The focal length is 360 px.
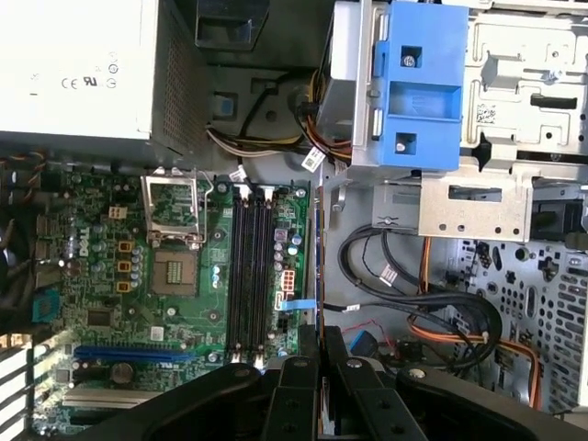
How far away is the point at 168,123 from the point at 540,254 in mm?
254

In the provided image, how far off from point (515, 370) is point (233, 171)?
0.909ft

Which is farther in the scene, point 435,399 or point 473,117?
point 473,117

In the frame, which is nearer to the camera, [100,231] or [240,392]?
[240,392]

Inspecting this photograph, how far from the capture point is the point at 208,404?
0.090 metres

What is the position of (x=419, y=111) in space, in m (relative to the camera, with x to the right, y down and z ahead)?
(0.064, -0.058, 0.186)

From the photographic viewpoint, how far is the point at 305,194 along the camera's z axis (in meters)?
0.336

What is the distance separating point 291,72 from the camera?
338 mm

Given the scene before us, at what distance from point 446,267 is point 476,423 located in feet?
0.933

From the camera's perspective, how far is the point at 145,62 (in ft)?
0.615

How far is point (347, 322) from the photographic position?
351 millimetres

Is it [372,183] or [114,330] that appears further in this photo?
[114,330]

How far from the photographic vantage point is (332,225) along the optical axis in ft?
1.148

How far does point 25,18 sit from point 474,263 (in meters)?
0.359

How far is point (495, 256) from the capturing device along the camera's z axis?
293 mm

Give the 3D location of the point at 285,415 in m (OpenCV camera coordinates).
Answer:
(-0.002, 0.043, 0.082)

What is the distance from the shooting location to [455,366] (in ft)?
0.866

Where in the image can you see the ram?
(319, 257)
